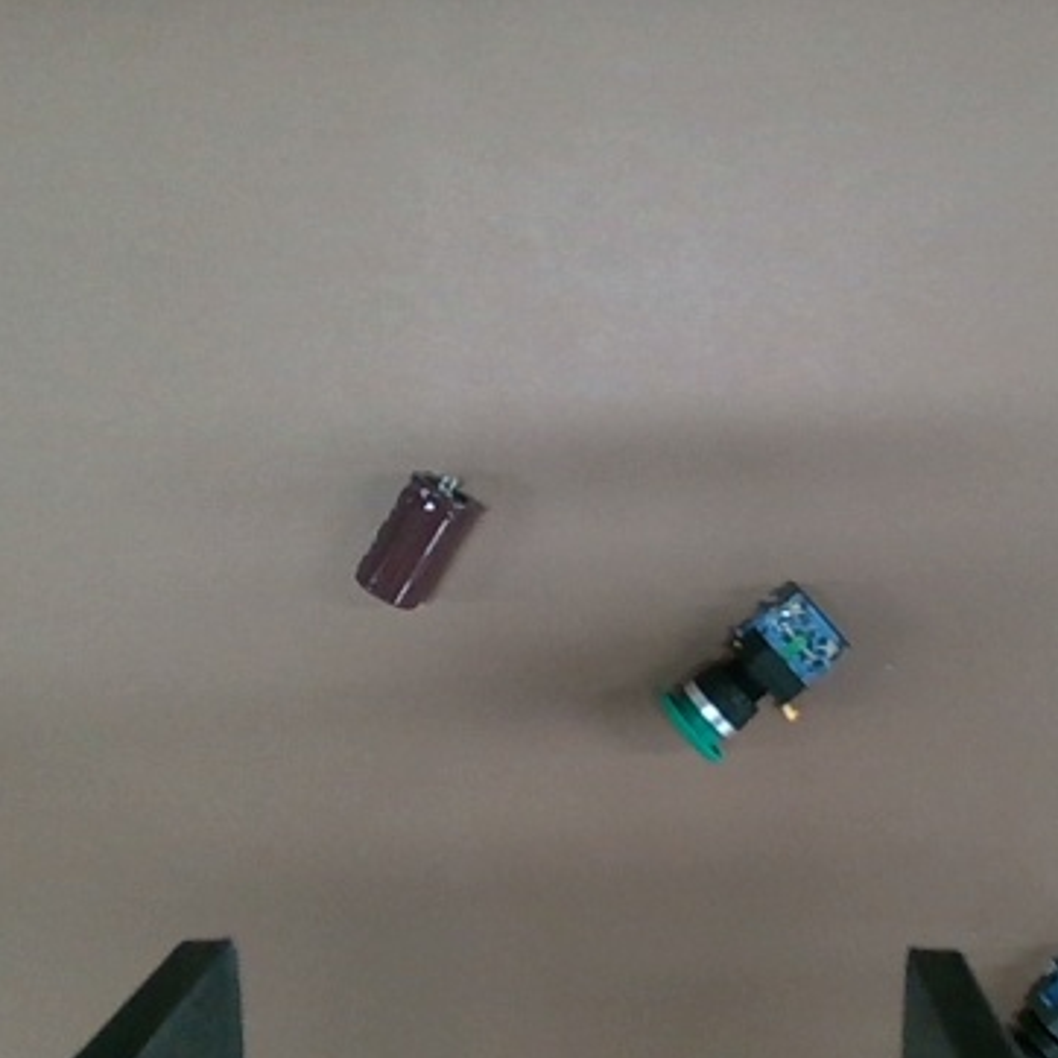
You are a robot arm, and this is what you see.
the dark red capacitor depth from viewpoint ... 0.46 meters.
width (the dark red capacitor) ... 0.03 meters.
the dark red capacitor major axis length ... 0.06 meters.
